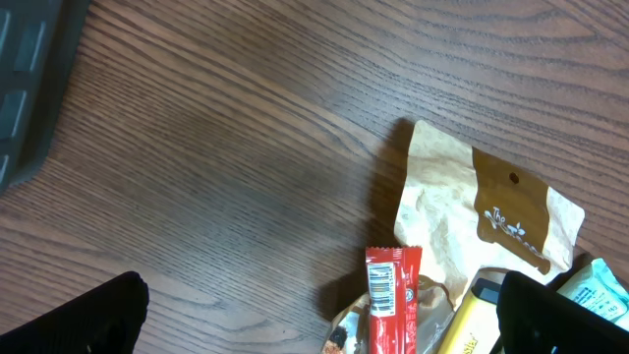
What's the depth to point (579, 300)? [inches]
Approximately 8.8 in.
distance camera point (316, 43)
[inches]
Approximately 8.0 in.
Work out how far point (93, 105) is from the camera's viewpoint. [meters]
Approximately 0.207 m.
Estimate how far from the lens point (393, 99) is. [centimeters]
Approximately 21.1 cm.
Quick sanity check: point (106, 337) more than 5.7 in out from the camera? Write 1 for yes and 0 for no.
0
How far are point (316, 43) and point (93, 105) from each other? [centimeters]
Approximately 15.1 cm.
